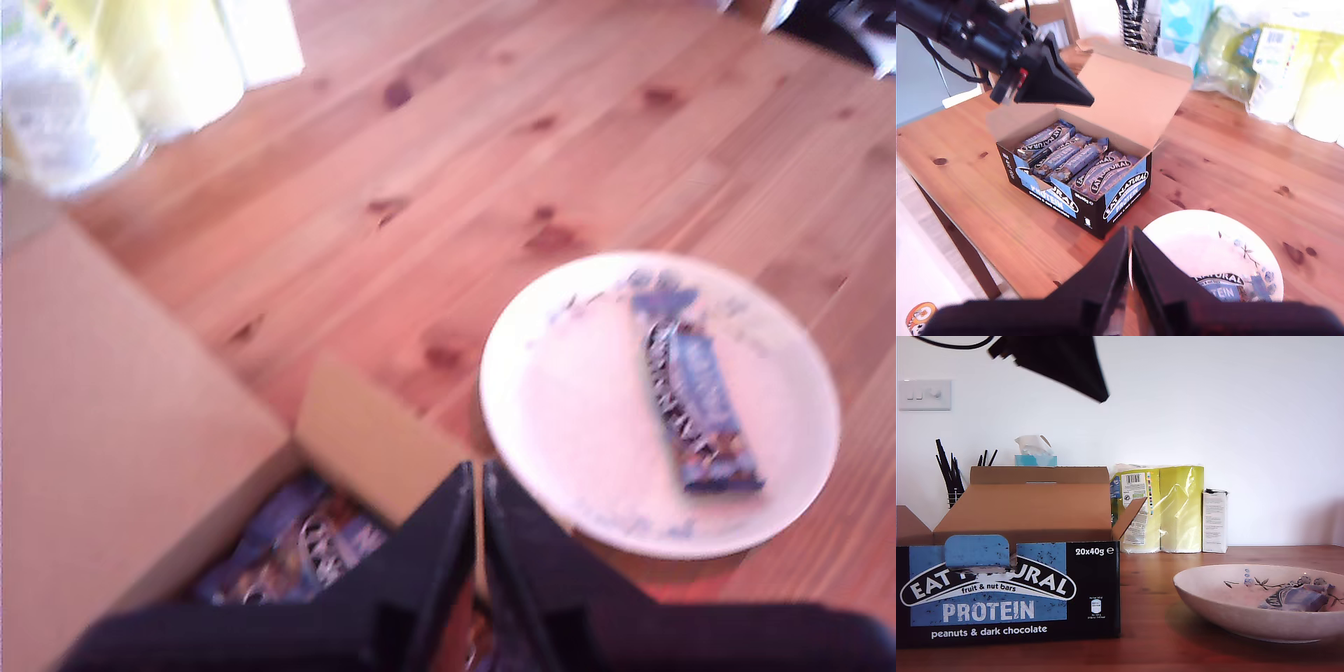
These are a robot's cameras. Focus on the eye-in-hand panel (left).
real distance the plate at (575, 420) to the point at (583, 162):
23.8 cm
the point at (13, 56) vs the point at (351, 96) nearer camera:
the point at (13, 56)
the point at (583, 162) vs the point at (243, 359) closest:
the point at (243, 359)
depth to the plate at (575, 420):
37.9 cm
the point at (799, 490) depth (from camera):
32.9 cm
3D dist the point at (351, 96) to the point at (13, 56):
25.9 cm
sensor-to-point at (833, 334) distance:
41.6 cm
the point at (699, 415) distance to camera:
35.6 cm
